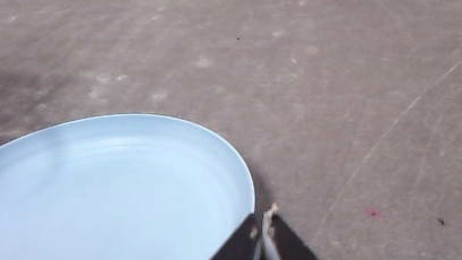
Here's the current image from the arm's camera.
Question: Could you work out how far sideways the hand needs to shift to line up with the blue plate located at 87,219?
1. left by 106 millimetres 2. right by 106 millimetres
Answer: 1.

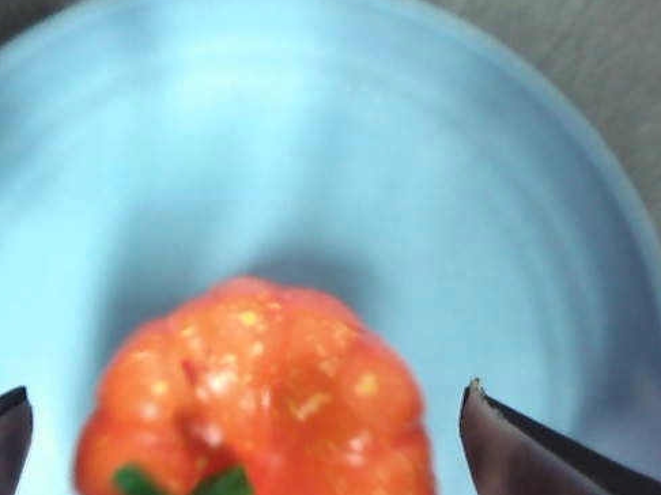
Question: Could you work out how far sideways the hand needs to shift to line up with the blue plate located at 197,129?
Answer: Left by 14 millimetres

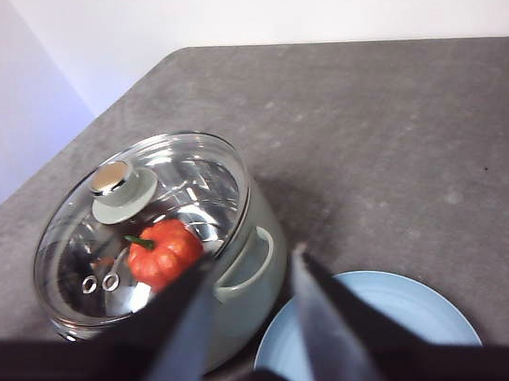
Question: Could you work out how far sideways the hand needs to shift to line up with the blue plate located at 402,298?
1. right by 142 millimetres 2. left by 142 millimetres
Answer: 1.

